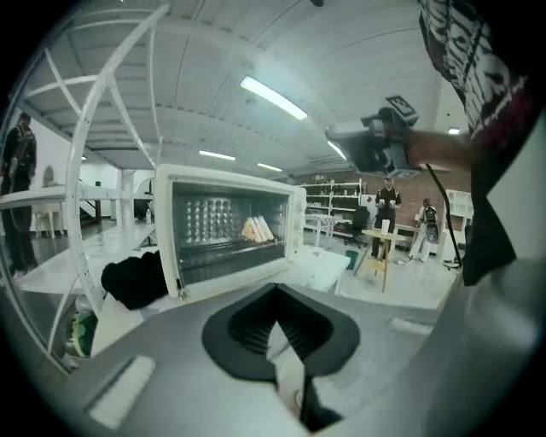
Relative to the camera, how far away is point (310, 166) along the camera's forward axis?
4.944 metres

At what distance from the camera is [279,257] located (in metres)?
0.435

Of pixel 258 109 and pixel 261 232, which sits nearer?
pixel 261 232

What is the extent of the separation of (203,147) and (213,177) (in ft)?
16.822

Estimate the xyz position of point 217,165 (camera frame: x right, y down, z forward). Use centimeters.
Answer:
(-261.5, -251.3, 540.1)

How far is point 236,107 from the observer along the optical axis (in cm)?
206.4

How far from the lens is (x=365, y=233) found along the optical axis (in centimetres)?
146.4

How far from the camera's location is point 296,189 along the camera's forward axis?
1.351 ft

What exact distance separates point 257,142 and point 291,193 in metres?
4.108

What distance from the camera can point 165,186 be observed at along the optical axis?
0.581 feet

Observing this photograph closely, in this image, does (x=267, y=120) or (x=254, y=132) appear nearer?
(x=267, y=120)

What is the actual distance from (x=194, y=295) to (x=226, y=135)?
4.157 metres

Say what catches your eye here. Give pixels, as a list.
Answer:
- oven [230, 226]

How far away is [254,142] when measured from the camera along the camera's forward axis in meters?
3.726

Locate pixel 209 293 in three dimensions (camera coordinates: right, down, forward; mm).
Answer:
(-143, 163, 241)

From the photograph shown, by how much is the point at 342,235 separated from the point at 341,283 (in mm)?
2955

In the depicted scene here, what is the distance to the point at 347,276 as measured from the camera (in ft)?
5.546

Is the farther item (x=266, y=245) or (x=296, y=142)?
(x=296, y=142)
